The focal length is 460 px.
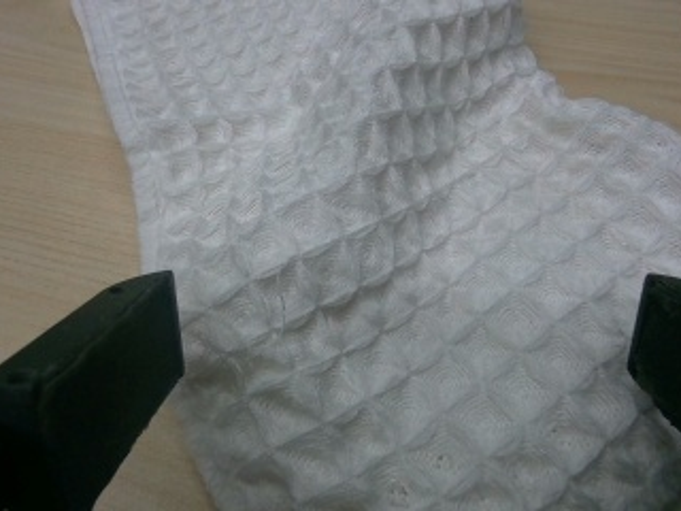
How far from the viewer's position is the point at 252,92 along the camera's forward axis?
154 mm

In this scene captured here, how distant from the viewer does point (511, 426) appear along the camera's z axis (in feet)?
0.299

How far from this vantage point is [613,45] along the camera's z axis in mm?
166

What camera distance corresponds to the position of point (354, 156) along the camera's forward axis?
0.112m

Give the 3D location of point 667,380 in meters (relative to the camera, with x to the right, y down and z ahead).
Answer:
(0.054, 0.021, 0.074)

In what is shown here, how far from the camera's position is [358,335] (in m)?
0.103

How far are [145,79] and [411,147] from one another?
99mm

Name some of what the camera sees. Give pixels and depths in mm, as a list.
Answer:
- cloth [422,265]: 114 mm

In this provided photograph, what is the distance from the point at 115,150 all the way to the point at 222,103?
0.038 meters

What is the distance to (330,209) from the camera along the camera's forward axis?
4.24 inches

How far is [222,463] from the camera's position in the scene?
3.71 inches

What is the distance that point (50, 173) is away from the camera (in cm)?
15.0

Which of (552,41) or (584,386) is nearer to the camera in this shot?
(584,386)

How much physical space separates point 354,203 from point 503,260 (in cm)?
4.0

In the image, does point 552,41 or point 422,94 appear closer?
point 422,94

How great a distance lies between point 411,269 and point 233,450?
5.7 cm

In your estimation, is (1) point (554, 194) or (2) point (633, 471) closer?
(2) point (633, 471)

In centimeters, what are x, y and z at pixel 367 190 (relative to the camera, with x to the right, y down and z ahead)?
(0.6, -1.6, 11.1)
